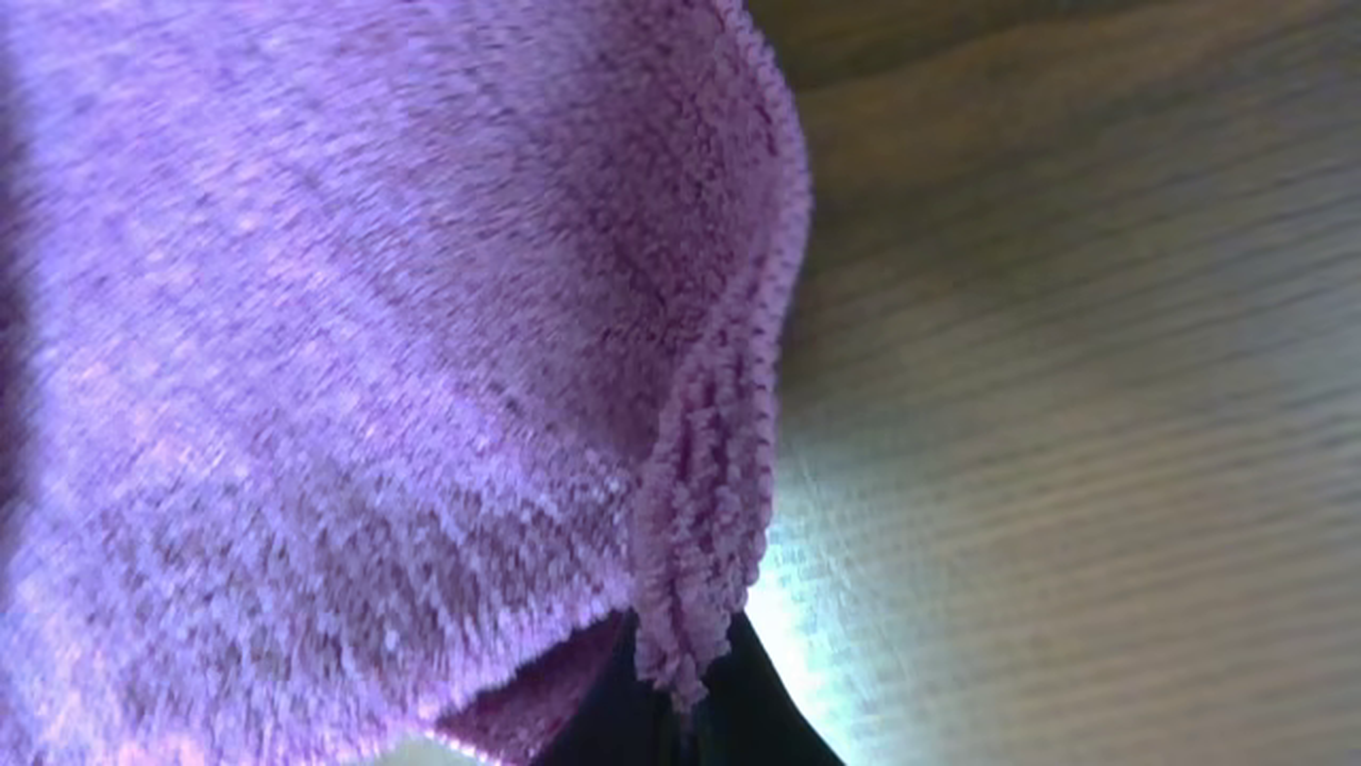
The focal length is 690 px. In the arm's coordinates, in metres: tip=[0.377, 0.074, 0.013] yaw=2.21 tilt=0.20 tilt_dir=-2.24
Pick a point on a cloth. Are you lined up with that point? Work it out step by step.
Cloth: pixel (405, 232)
Going straight down, the gripper lands at: (682, 543)
Offset right in the picture ~ -0.046 m
Offset up in the picture ~ 0.053 m
Picture right, in the arm's axes = (cos(yaw), sin(yaw)) = (cos(2.21), sin(2.21)) = (-0.597, 0.803)
Picture up, in the arm's axes = (-sin(yaw), cos(yaw)) = (-0.803, -0.597)
Move = offset right * picture right + offset up * picture up = -0.046 * (-0.597, 0.803) + 0.053 * (-0.803, -0.597) = (-0.015, -0.069) m
Goal = tip + move = (0.377, 0.074) + (-0.015, -0.069) = (0.362, 0.005) m
Length of the move = sqrt((-0.015)**2 + (-0.069)**2) = 0.071 m
Lined up (within 0.02 m)? 0.071 >= 0.02, so no
